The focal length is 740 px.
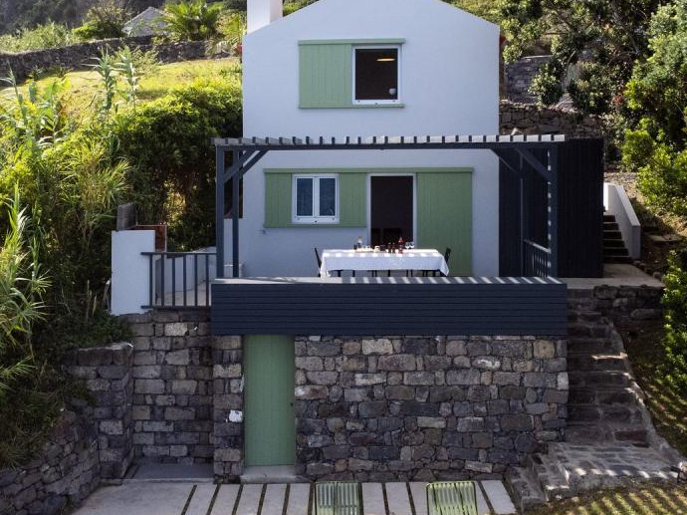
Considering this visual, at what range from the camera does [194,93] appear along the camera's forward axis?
47.8 feet

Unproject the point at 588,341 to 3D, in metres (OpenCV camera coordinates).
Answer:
(3.98, 1.36, 11.76)

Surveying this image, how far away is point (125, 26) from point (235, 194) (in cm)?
2830

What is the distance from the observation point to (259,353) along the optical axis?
10.5m

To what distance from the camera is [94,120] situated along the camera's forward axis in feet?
44.9

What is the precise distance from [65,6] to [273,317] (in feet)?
170

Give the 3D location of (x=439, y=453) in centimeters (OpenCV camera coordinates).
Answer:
(135, 276, 1025)

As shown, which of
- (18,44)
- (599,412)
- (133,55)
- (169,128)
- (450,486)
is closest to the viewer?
(450,486)

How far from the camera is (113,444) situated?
10.6m

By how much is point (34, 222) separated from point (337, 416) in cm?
512

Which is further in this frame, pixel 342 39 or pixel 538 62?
pixel 538 62

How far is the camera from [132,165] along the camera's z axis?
508 inches

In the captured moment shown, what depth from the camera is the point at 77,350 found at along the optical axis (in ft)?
34.4

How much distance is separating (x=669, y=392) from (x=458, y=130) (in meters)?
5.92

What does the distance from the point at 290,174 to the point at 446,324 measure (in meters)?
5.15

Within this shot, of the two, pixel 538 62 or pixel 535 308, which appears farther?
pixel 538 62

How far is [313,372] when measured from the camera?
10.3m

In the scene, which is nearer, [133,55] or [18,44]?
[133,55]

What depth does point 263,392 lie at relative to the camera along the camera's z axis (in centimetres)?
1061

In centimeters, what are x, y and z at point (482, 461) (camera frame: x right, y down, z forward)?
(195, 286, 1020)

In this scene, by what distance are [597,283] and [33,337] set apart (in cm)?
943

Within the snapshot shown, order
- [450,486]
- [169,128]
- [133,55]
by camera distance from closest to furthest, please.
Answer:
[450,486], [169,128], [133,55]

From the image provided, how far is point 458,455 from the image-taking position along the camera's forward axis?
10233 mm
